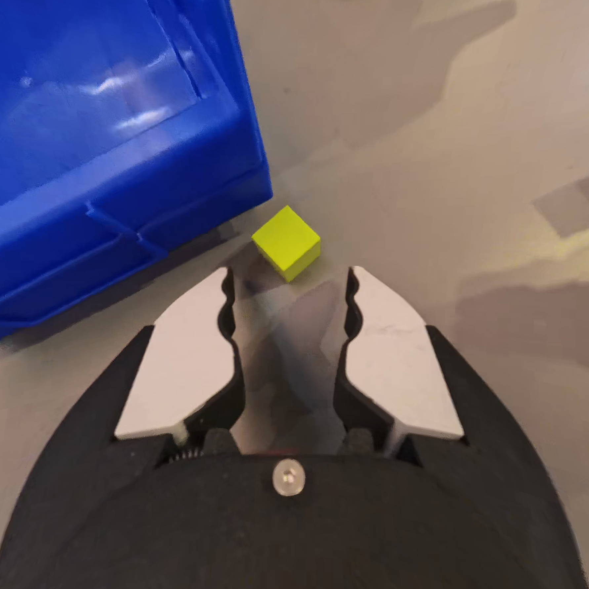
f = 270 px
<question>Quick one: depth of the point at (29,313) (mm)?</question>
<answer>126</answer>
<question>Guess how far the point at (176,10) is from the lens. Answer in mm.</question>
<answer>100</answer>
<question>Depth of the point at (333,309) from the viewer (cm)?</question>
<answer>15.0</answer>
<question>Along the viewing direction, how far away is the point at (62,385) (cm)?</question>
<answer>15.4</answer>
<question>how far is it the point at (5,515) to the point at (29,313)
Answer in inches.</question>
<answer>4.5</answer>
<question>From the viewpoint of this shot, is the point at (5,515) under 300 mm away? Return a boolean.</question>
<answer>True</answer>
